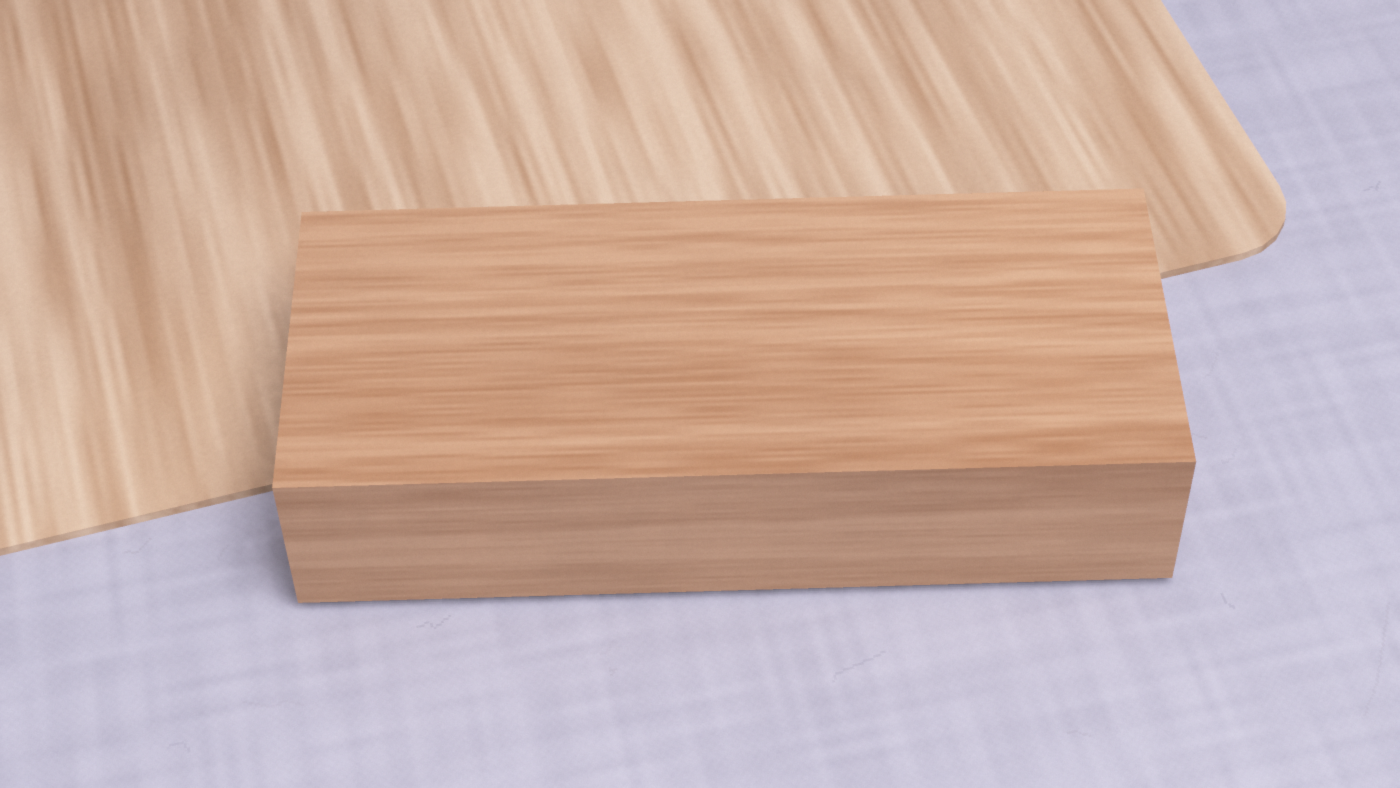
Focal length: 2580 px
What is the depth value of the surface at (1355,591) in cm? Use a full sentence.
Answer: The camera sees the surface at (1355,591) at a depth of 34.3 cm.
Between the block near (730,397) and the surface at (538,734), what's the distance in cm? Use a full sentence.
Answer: A straight line from the block near (730,397) to the surface at (538,734) would be 5.0 cm long.
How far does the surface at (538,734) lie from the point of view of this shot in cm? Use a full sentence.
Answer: The camera is separated from the surface at (538,734) by 33.0 cm.
